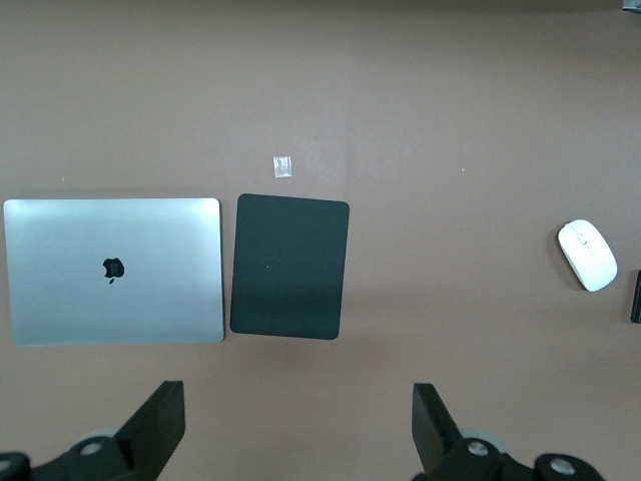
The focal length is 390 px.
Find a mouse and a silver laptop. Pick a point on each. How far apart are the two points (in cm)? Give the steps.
Mouse: pixel (586, 250), depth ≈ 57.0 cm
Silver laptop: pixel (105, 271), depth ≈ 55.5 cm
Difference in the image plane ≈ 70.4 cm
Depth difference = 57.0 - 55.5 = 1.5 cm
Straight-line distance = √(difference in the image plane² + depth difference²) = √(70.4² + 1.5²) = 70.4 cm
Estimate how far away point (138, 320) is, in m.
0.565
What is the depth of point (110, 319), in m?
0.563
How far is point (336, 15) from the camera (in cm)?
54.6
